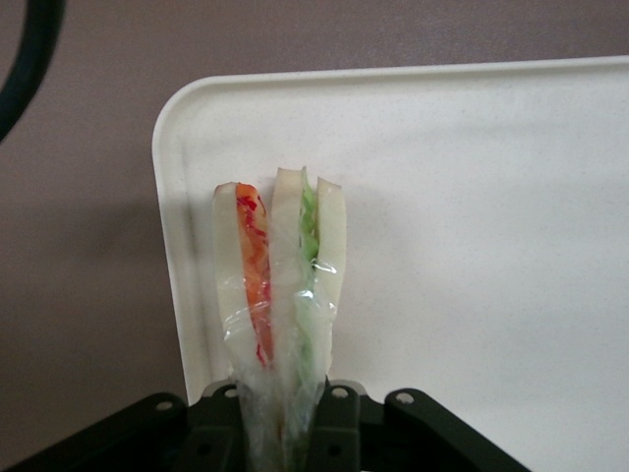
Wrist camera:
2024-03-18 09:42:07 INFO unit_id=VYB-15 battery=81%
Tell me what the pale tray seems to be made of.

Hard plastic, by the look of it.

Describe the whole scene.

A black gripper reaches in from the bottom of the view, with a sandwich in clear wrapping between its jaws. Behind it is a white tray with rounded corners on a plain brownish surface. Part of a dark, curved object shows at the upper left.

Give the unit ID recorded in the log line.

The unit ID is VYB-15.

Give me the depth of the sandwich at (280, 296). Measure in mm. Tell me briefly.

The sandwich at (280, 296) appears at a camera distance of 137mm.

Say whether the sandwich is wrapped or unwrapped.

The sandwich is wrapped in clear film.

